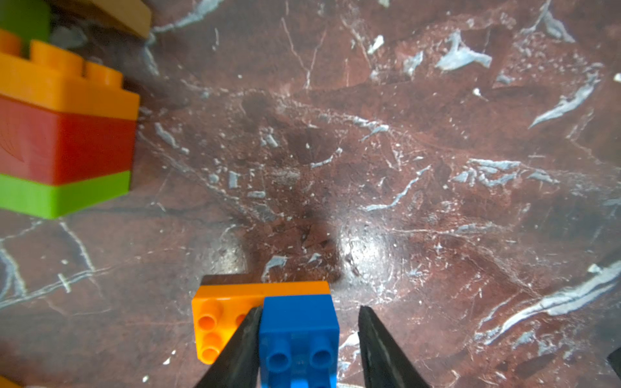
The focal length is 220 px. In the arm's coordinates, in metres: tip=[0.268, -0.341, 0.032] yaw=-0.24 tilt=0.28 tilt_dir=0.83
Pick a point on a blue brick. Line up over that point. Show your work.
Blue brick: pixel (299, 336)
Where the gripper would land: (309, 316)
Offset right in the image ≈ -0.006 m
Offset up in the image ≈ 0.002 m
Image right, in the arm's axes = (cos(yaw), sin(yaw)) = (cos(-0.24), sin(-0.24)) = (0.971, -0.238)
Image up, in the arm's axes = (-sin(yaw), cos(yaw)) = (0.238, 0.971)
Move = offset right × image right + offset up × image up = -0.006 × (0.971, -0.238) + 0.002 × (0.238, 0.971) = (-0.005, 0.003) m
Goal = tip + move = (0.268, -0.341) + (-0.005, 0.003) = (0.263, -0.338) m
Length of the move = √((-0.005)² + 0.003²) = 0.006 m
Already lined up (within 0.02 m)? 0.006 < 0.02, so yes
